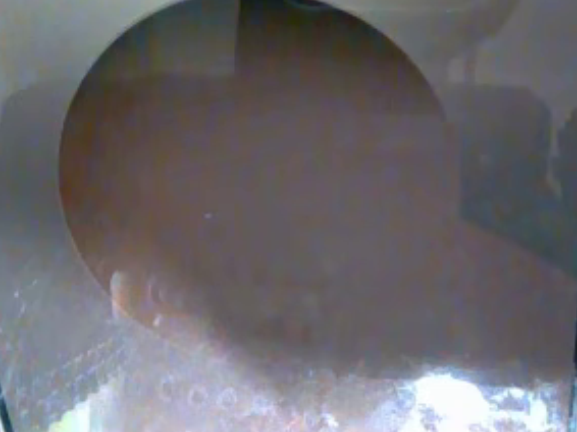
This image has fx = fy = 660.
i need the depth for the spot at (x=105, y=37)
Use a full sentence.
In this image, the depth of the spot at (x=105, y=37) is roughly 7 cm.
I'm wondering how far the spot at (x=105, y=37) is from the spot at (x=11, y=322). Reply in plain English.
Straight-line distance, the spot at (x=11, y=322) to the spot at (x=105, y=37): 4 cm.
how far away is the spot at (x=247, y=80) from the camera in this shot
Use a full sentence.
Relative to the camera, the spot at (x=247, y=80) sits at a depth of 7 cm.
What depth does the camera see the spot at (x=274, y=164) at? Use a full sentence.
The distance from the camera to the spot at (x=274, y=164) is 8 cm.
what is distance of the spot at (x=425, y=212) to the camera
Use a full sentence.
Looking through the camera, the spot at (x=425, y=212) is about 8 cm away.
